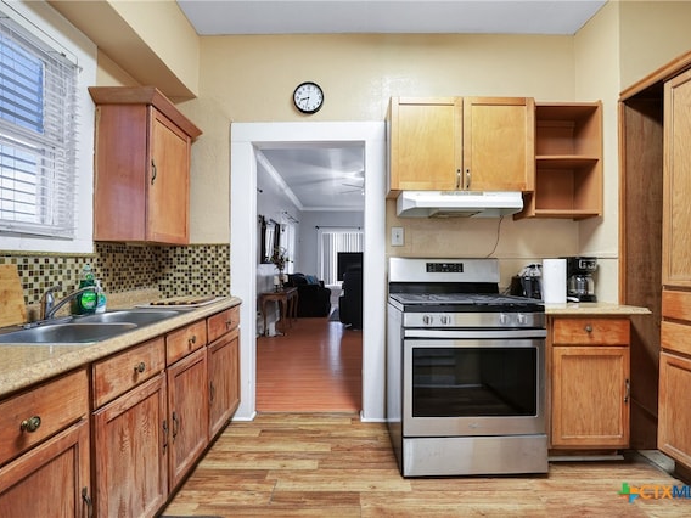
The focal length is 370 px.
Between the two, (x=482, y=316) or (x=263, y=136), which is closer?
(x=482, y=316)

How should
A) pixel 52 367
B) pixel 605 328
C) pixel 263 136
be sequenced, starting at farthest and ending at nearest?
pixel 263 136 → pixel 605 328 → pixel 52 367

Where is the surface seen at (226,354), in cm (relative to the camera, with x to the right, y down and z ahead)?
(-73, 59, 228)

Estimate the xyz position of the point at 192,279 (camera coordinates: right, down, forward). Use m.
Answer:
(-1.07, 0.14, 2.58)

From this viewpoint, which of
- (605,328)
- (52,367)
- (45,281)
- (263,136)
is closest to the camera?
(52,367)

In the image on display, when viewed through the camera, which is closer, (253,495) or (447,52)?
(253,495)

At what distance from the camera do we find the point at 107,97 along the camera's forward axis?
75.5 inches

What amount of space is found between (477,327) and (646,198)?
1.30 meters

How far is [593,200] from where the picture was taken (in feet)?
7.90

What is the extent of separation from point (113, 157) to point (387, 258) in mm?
1740

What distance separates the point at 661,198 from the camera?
2225mm

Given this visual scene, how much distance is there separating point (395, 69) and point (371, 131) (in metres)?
0.47

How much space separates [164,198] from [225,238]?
52cm

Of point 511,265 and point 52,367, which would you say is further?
point 511,265

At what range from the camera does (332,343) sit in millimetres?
4997

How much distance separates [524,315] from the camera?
195 centimetres

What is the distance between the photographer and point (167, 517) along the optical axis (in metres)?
1.58

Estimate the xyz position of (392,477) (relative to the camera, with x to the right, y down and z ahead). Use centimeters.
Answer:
(24, 111, 192)

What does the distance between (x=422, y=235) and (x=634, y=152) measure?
4.20 ft

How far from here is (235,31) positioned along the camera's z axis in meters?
2.54

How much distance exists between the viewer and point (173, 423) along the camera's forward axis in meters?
1.60

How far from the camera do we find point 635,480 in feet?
6.38

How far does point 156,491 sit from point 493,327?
1676 millimetres
